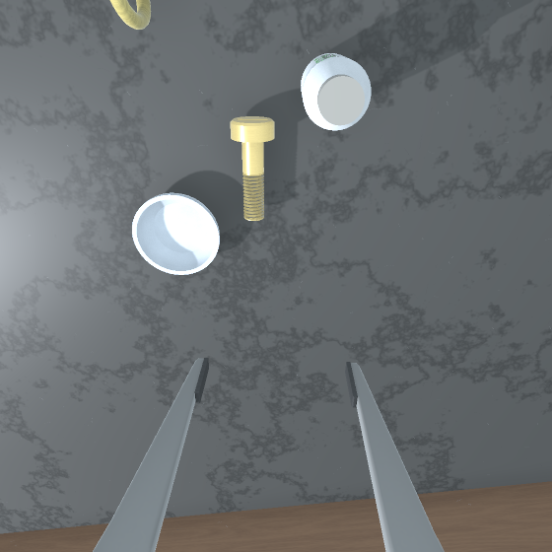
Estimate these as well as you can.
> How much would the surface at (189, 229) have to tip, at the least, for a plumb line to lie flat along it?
roughly 90 degrees
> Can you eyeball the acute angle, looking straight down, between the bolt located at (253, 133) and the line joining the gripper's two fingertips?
roughly 89 degrees
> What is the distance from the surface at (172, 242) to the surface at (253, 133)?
roughly 150 mm
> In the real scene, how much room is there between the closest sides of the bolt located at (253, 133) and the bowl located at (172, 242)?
roughly 27 mm
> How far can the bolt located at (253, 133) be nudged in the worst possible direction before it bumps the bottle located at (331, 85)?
roughly 30 mm
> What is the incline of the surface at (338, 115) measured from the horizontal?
roughly 0 degrees
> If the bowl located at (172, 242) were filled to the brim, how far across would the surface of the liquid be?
roughly 76 mm
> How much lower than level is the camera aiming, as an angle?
roughly 60 degrees
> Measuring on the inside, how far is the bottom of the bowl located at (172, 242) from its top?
roughly 20 mm
